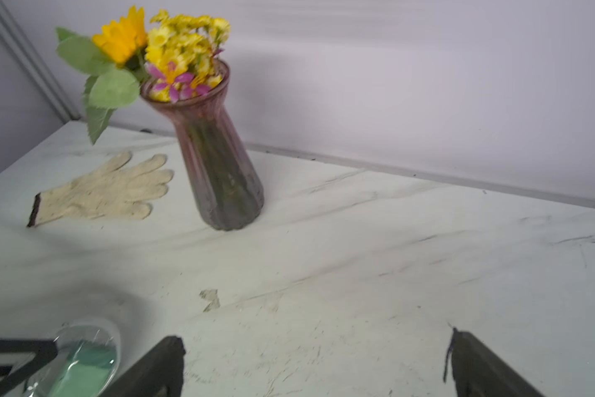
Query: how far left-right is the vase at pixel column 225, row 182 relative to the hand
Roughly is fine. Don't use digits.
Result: twelve centimetres left
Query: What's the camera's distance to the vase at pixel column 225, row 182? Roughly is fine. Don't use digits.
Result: thirty-eight centimetres
